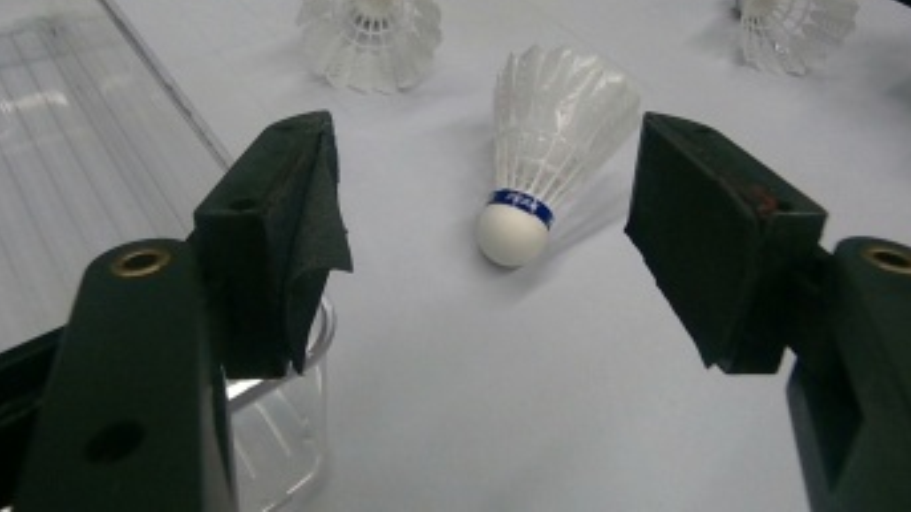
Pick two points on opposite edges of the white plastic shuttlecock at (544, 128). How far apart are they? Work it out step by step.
Real span ≈ 6.8 cm
Edge pixels: (486, 205), (597, 60)
Span in the image = √((597 - 486)² + (205 - 60)²) = 183 px
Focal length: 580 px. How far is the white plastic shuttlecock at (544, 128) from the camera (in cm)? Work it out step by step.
Distance from the camera = focal length × real span / span in the image = 580 × 6.8 / 183 = 21.6 cm
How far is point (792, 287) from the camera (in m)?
0.08
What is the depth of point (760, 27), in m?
0.35
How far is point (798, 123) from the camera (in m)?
0.31
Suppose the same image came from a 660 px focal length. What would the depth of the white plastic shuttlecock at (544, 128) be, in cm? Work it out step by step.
Distance from the camera = focal length × real span / span in the image = 660 × 6.8 / 183 = 24.5 cm
